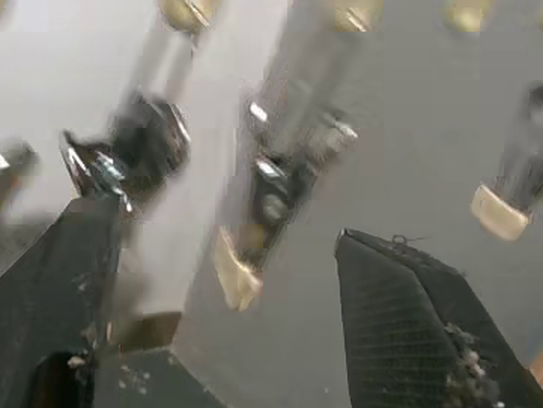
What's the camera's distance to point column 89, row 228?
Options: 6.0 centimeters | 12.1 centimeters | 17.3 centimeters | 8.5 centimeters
8.5 centimeters
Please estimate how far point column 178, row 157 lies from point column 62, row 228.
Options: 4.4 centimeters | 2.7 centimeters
4.4 centimeters
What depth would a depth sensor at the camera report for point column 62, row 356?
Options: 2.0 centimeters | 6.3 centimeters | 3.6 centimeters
6.3 centimeters
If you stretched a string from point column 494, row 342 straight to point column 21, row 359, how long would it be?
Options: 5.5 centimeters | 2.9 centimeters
5.5 centimeters
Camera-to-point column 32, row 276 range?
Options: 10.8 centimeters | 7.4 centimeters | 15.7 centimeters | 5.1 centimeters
7.4 centimeters
